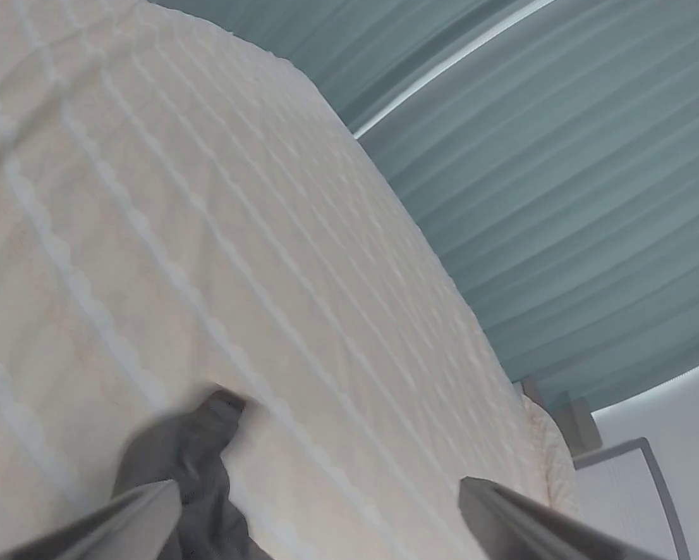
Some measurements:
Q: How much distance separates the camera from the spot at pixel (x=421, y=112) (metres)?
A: Approximately 1.285 m.
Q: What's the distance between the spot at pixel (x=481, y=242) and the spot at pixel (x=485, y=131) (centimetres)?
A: Approximately 45.8 cm.
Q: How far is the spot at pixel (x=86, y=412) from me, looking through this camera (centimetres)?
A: Approximately 13.9 cm.
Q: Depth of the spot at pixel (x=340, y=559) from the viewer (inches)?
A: Approximately 8.4 in.
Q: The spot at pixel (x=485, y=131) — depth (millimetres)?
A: Approximately 1244 mm.
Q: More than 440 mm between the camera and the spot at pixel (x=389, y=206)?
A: Yep.
